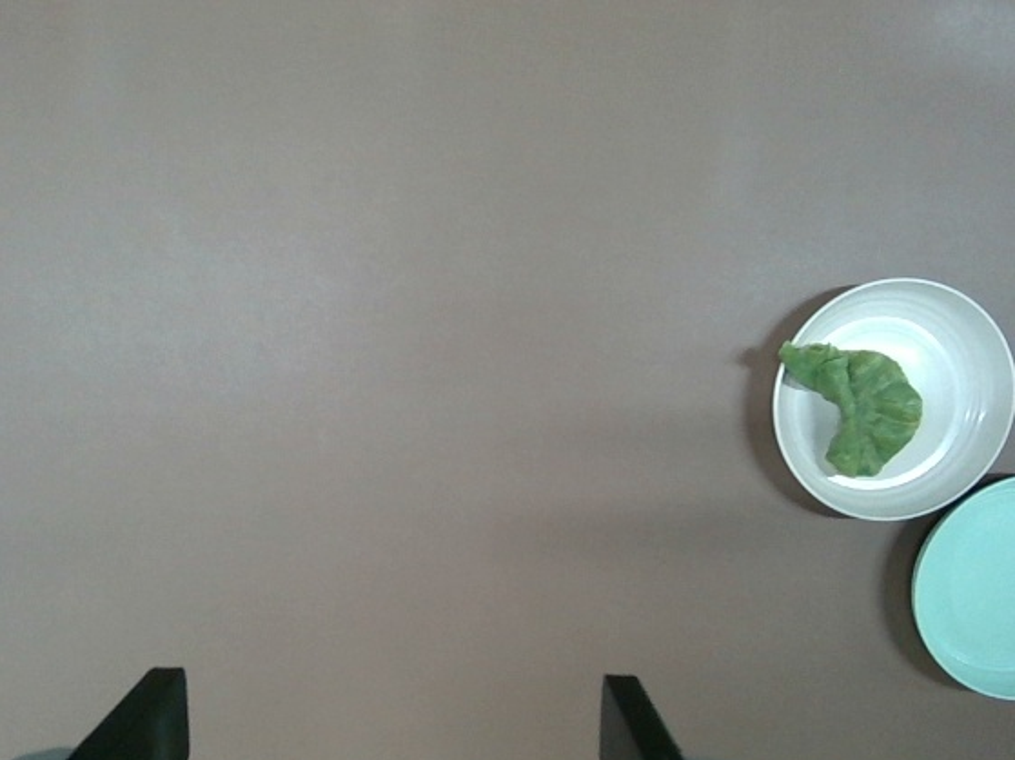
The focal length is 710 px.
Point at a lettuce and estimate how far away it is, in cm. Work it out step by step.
Pixel: (857, 401)
Edge pixels: (829, 344), (890, 460)
Apparent size = √((890 − 829)² + (460 − 344)²) = 131 px
Real size ≈ 11.4 cm
Depth = focal length × real size ÷ apparent size = 710 × 11.4 ÷ 131 = 61.8 cm
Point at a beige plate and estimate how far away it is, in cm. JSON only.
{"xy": [965, 354], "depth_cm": 57.5}
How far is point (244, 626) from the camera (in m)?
0.622
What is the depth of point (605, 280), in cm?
58.5
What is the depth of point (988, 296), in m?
0.584
